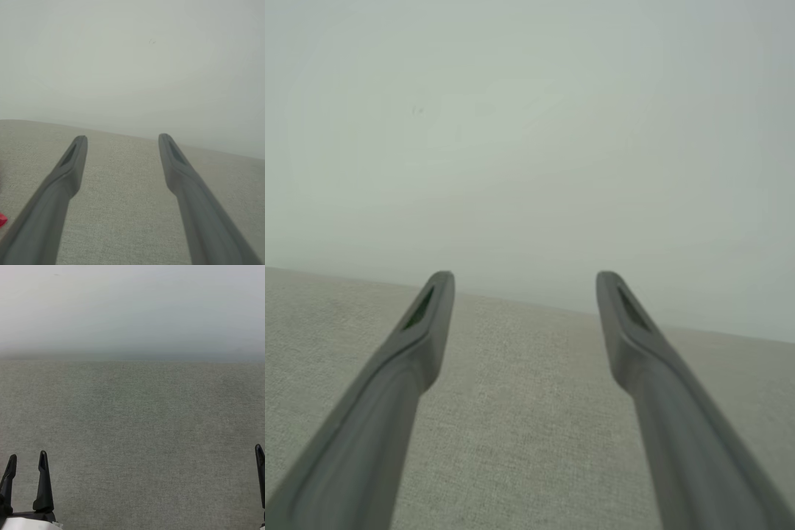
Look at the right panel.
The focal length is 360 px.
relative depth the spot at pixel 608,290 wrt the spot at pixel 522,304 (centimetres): -41
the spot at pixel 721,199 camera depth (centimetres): 56
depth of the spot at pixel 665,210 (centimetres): 59
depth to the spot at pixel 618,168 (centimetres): 57
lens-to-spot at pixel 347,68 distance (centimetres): 59
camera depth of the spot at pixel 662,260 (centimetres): 62
